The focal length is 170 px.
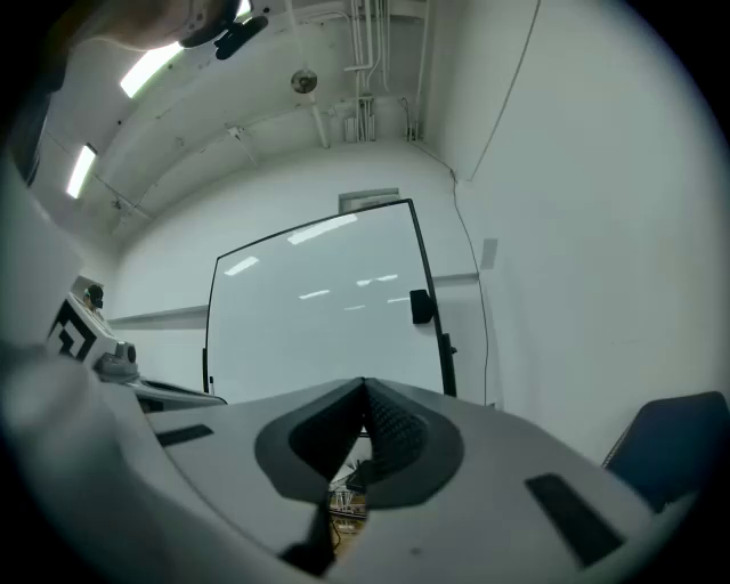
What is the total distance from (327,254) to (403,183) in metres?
0.974

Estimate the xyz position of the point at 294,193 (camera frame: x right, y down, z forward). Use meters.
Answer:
(-0.608, -0.822, 1.267)

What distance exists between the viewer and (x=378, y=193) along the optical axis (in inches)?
47.99

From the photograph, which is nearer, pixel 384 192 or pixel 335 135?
pixel 384 192

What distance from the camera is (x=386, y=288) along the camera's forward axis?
0.608m

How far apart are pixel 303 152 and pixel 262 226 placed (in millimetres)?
998

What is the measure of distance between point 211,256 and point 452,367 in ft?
6.033

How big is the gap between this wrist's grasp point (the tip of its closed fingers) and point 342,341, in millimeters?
503

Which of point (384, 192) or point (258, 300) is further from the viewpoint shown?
point (384, 192)

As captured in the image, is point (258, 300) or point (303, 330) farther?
point (258, 300)

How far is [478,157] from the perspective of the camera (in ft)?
2.789

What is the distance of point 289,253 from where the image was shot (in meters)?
0.746

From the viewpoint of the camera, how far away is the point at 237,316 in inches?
28.46

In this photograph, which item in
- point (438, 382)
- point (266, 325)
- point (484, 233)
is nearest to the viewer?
point (438, 382)

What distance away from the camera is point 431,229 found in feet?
3.502

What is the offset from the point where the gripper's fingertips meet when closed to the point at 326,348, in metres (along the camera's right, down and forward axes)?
(-0.139, 0.152, 0.486)

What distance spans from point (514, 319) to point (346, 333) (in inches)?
36.11

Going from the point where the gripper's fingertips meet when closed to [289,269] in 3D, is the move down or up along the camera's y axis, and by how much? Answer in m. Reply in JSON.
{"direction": "up", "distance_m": 0.149}

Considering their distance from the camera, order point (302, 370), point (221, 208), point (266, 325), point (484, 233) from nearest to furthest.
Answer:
point (302, 370), point (266, 325), point (484, 233), point (221, 208)

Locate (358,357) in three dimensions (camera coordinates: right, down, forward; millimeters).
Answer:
(-30, 225, 562)

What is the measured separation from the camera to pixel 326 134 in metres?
1.352

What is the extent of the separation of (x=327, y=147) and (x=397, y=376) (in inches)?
80.12

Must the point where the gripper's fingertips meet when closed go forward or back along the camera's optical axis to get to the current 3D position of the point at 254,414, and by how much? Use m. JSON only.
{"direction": "back", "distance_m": 0.051}

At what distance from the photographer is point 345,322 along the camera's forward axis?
605 millimetres

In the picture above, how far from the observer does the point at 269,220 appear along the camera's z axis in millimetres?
1201

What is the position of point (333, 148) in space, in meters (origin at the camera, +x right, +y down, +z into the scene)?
(-0.341, -1.438, 1.428)

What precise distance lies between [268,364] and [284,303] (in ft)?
0.862
